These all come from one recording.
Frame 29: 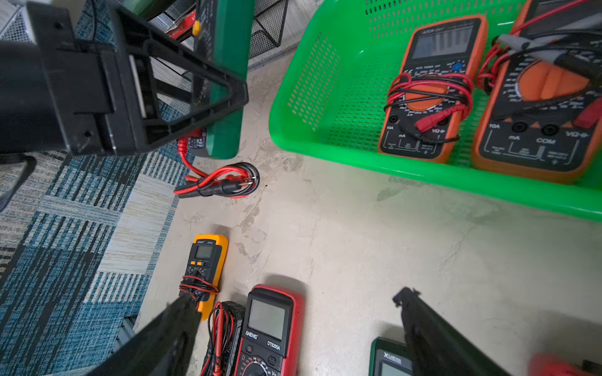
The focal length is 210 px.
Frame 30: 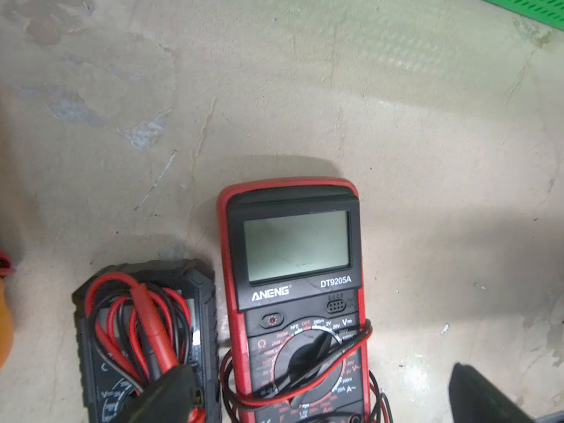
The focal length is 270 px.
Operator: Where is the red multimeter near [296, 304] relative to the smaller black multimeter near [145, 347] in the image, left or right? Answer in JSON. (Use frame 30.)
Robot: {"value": "right"}
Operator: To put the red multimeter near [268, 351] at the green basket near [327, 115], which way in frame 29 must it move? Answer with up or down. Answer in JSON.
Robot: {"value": "up"}
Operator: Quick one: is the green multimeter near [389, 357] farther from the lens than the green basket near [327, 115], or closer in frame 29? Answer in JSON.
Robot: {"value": "closer"}
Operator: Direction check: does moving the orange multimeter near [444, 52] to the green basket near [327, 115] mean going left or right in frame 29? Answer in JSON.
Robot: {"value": "left"}
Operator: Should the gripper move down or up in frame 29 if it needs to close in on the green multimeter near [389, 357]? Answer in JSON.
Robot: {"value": "down"}
